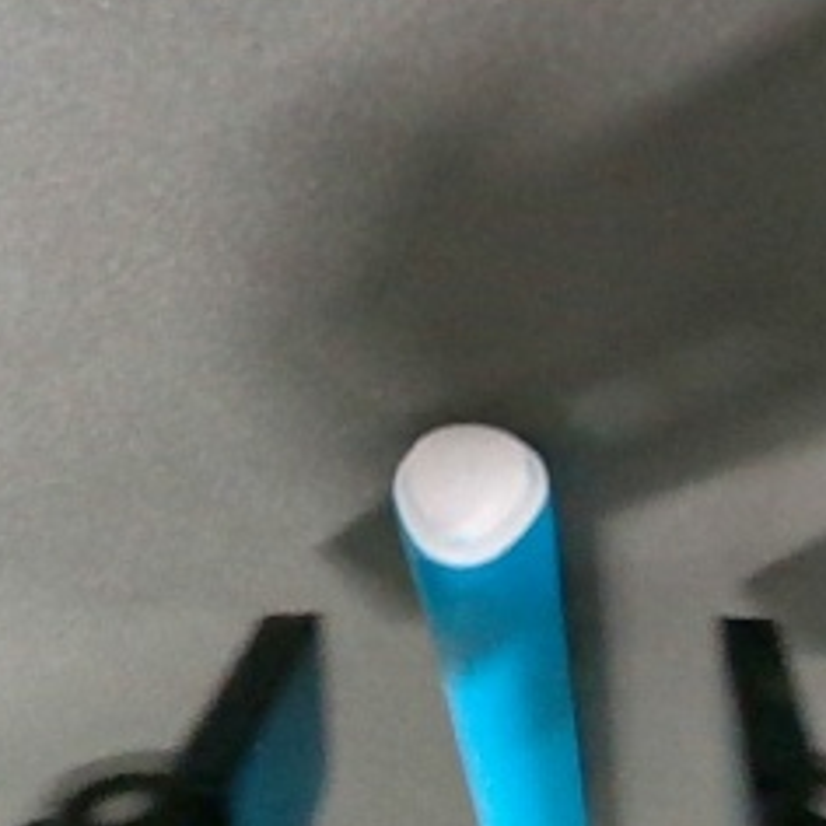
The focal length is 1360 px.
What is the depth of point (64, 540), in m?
0.155
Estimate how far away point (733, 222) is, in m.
0.113
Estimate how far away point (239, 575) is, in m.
0.157
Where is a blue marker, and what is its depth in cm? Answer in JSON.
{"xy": [477, 516], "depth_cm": 12.6}
